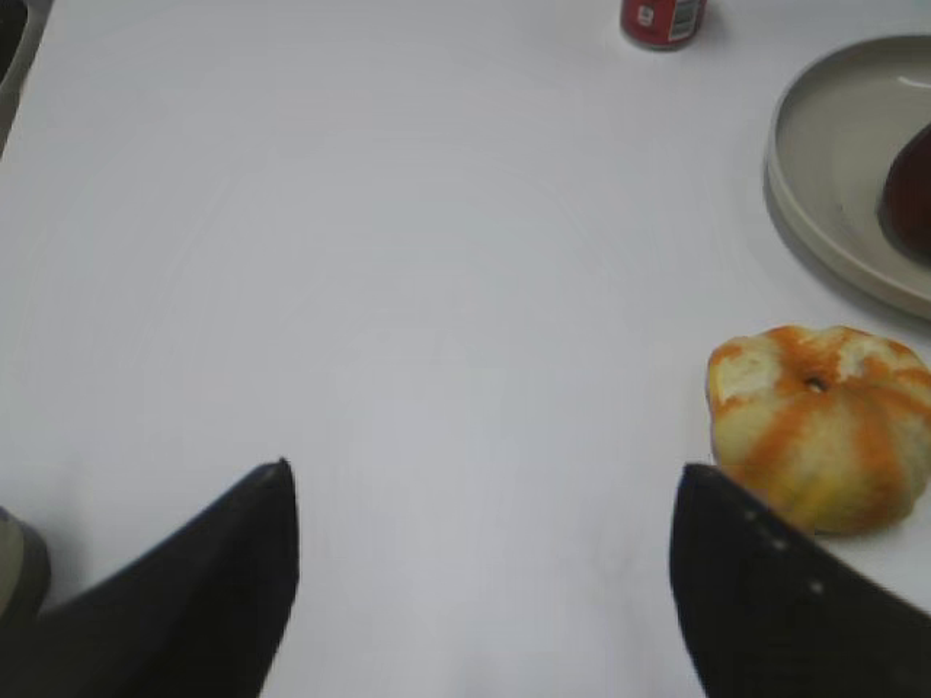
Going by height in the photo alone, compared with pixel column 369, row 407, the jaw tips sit lower.
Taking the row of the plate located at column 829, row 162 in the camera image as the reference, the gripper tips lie below it.
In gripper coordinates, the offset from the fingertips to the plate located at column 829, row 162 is 22 cm to the right, 1 cm up and 35 cm forward.
